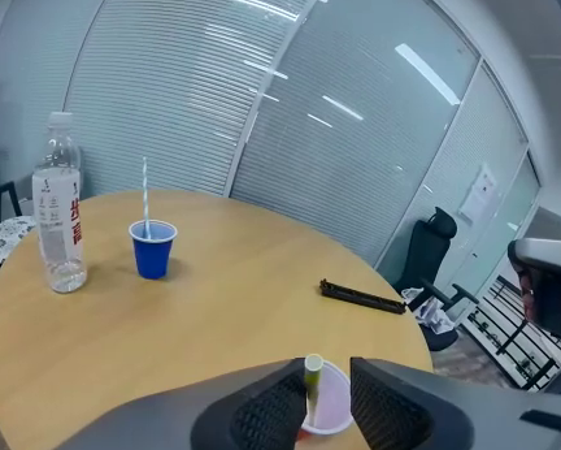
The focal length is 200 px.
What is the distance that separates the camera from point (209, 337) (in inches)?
9.42

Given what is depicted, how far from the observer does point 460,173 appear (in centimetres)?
107.4

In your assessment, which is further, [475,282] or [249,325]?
[475,282]

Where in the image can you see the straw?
(312, 377)

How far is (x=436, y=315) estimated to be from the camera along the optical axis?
840mm

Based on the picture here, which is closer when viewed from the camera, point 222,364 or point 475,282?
point 222,364

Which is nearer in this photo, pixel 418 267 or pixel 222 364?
pixel 222 364

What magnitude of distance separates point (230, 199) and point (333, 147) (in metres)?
0.581

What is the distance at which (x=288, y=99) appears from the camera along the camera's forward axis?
36.03 inches

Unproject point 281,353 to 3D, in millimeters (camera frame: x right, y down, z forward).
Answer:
(-6, 179, 244)

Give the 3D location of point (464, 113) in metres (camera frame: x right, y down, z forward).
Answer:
(1.180, -0.848, 0.924)

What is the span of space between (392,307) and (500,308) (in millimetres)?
2954

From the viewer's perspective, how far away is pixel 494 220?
49.09 inches

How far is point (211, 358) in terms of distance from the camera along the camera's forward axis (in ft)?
0.689

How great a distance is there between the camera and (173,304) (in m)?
0.273

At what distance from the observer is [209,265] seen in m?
0.396

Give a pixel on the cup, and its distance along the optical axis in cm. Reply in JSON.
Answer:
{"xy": [336, 411], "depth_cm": 12.2}

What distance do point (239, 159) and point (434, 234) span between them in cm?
131.4

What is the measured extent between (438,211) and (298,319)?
130.1 centimetres
